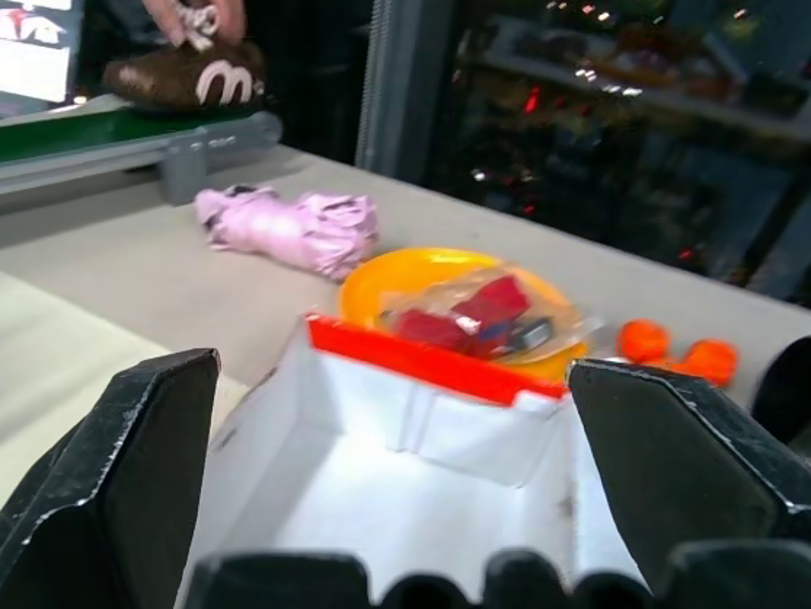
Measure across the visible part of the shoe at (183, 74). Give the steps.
Physical span: about 6.8 cm
Edge pixels: (181, 45), (187, 111)
Apparent span = sqrt((187 - 181)^2 + (111 - 45)^2) = 66 px
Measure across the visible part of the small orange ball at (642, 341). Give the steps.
Physical span: about 3.8 cm
Edge pixels: (618, 341), (669, 341)
Apparent span = 669 - 618 = 51 px
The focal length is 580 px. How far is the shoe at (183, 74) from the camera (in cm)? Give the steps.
Depth = focal length * physical span / apparent span = 580 * 6.8 / 66 = 59.8 cm
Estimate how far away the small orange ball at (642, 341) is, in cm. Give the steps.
Depth = focal length * physical span / apparent span = 580 * 3.8 / 51 = 43.2 cm
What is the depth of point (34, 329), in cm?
41.4
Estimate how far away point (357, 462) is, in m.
0.333
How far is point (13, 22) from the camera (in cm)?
74.4
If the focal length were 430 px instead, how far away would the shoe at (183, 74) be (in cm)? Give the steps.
Depth = focal length * physical span / apparent span = 430 * 6.8 / 66 = 44.3 cm
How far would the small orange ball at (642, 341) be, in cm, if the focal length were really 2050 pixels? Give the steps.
Depth = focal length * physical span / apparent span = 2050 * 3.8 / 51 = 152.7 cm
